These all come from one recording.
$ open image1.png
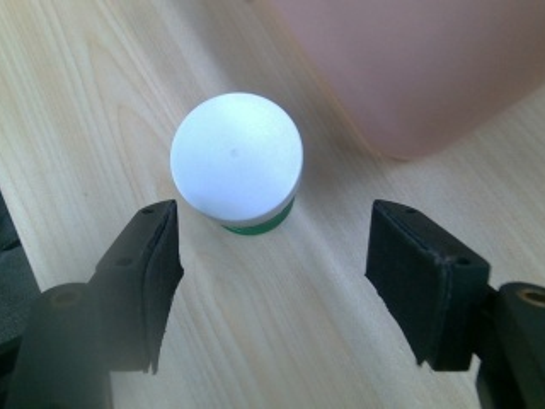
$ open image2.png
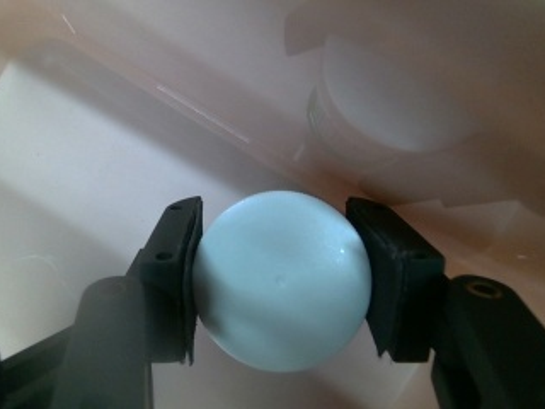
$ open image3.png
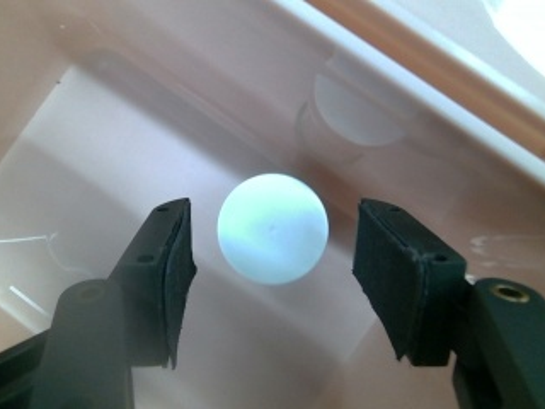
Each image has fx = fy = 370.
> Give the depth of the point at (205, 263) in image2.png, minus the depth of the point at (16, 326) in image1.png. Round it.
-0.14 meters.
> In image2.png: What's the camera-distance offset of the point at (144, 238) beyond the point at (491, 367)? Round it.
0.09 meters.
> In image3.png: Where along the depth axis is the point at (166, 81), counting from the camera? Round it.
0.18 meters.
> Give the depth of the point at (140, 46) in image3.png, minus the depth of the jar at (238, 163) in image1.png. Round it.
0.08 meters.
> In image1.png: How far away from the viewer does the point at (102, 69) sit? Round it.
0.17 meters.
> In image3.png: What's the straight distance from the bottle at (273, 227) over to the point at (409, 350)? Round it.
0.07 meters.
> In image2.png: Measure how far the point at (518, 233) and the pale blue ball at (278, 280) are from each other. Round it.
0.12 meters.
